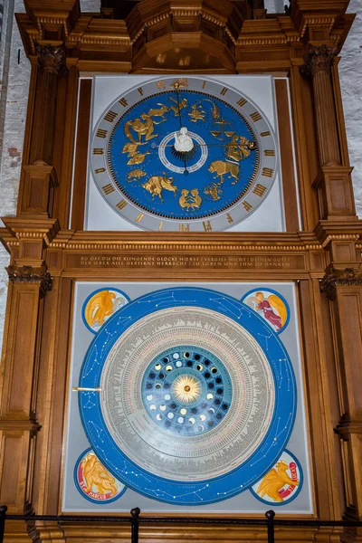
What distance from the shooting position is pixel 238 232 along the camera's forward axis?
655 centimetres

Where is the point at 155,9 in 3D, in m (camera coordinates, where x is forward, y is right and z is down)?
(7.11, -0.30, -3.09)

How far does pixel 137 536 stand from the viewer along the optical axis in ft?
14.4

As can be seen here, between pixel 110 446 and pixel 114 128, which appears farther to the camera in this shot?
pixel 114 128

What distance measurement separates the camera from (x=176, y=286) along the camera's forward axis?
6453 millimetres

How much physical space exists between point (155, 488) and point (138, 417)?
0.67 metres

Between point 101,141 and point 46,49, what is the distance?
1264 mm

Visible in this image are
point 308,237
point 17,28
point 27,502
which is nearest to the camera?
point 27,502

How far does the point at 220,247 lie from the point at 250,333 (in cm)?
99

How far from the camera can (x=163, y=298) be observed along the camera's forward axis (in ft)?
20.9

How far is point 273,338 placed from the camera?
623cm

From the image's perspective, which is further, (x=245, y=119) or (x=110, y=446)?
(x=245, y=119)

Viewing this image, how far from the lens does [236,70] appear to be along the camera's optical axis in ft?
24.5

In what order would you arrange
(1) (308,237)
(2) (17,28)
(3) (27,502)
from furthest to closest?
(2) (17,28)
(1) (308,237)
(3) (27,502)

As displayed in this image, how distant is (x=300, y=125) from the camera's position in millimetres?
7117

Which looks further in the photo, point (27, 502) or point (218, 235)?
point (218, 235)

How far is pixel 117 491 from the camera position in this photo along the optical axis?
572cm

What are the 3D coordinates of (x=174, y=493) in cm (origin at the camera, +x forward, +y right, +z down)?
(570, -6, 210)

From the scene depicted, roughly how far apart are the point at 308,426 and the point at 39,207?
352cm

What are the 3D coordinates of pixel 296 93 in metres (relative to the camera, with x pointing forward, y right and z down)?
(7.24, 1.38, -2.13)

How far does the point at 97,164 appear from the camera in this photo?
23.0 ft

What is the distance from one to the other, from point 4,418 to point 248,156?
393 centimetres

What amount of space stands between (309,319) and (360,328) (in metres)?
0.55
